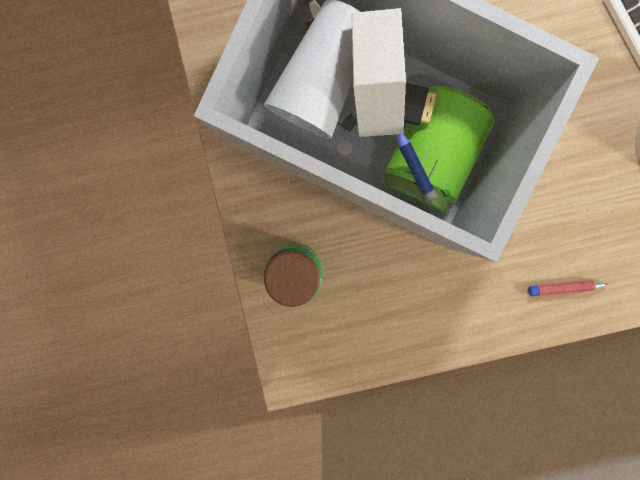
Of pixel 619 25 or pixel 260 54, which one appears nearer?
pixel 260 54

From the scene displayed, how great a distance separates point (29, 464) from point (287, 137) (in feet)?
5.070

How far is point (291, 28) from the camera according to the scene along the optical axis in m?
0.608

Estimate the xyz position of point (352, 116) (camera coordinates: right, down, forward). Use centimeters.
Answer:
(3.8, -14.3, 59.3)

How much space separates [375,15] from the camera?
1.504 feet

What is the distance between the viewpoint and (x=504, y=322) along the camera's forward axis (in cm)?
63.5

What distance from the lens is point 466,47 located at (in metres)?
0.522

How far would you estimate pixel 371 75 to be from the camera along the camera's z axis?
439mm

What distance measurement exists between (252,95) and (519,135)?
0.289 metres

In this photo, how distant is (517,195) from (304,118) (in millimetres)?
205

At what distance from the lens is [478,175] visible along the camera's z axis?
1.987 feet

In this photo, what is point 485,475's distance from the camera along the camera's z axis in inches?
40.33

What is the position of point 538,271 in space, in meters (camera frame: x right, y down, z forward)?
(0.269, 0.039, 0.631)

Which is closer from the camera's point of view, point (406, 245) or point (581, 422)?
point (406, 245)

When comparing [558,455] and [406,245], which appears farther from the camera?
[558,455]

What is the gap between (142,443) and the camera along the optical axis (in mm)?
1595

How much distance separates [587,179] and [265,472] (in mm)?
1355

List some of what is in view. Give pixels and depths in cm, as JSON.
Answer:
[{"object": "cup", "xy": [318, 73], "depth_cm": 47.7}, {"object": "jar", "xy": [293, 275], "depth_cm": 51.9}]
